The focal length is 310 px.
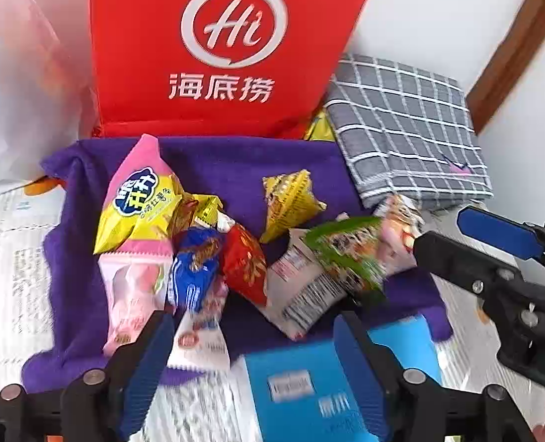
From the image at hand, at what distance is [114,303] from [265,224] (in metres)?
0.155

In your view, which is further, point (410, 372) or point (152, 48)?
point (152, 48)

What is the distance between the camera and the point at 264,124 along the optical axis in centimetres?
30.9

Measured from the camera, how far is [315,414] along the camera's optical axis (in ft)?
0.503

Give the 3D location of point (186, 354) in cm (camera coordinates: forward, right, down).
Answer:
(17.0, -5.3, 8.2)

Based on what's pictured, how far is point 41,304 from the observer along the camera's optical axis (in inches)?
7.29

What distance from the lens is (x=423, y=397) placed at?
6.4cm

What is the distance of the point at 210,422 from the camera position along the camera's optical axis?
0.597 feet

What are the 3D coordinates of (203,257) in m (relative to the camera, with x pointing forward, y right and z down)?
(0.204, -0.047, 0.025)

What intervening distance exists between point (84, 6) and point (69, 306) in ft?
1.011

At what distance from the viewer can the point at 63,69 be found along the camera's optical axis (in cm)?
20.6

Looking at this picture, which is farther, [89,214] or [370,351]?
[89,214]

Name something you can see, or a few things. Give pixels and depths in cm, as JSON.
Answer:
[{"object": "red snack packet", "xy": [247, 263], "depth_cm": 21.5}, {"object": "blue cookie packet", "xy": [194, 266], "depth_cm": 19.6}, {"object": "red paper bag", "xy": [229, 37], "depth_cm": 21.4}, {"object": "purple cloth", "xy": [224, 166], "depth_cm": 30.8}]

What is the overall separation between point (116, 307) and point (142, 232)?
0.057 m

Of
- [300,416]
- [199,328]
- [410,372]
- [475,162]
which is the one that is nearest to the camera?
[410,372]

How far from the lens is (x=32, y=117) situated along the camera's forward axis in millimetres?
188

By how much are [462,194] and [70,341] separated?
481mm

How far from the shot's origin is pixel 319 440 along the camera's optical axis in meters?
0.145
